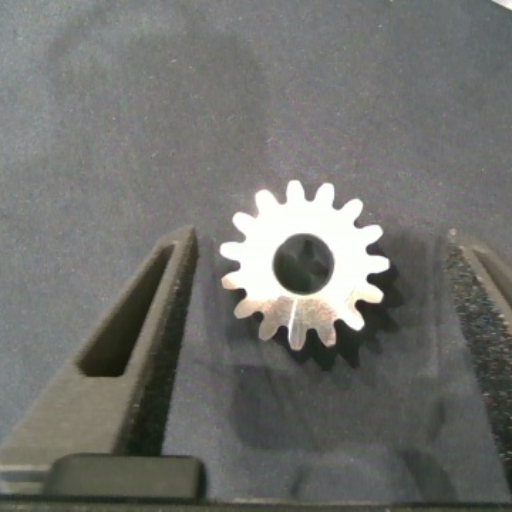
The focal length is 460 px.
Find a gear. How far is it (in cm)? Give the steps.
Pixel: (305, 310)
Edges: (294, 181), (312, 329)
Apparent span = √((312 - 294)² + (329 - 181)²) = 149 px
Actual span ≈ 3.7 cm
Depth = focal length · actual span / apparent span = 460 · 3.7 / 149 = 11.4 cm
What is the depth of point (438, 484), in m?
0.138
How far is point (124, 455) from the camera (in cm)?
6.4
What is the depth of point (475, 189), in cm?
14.0
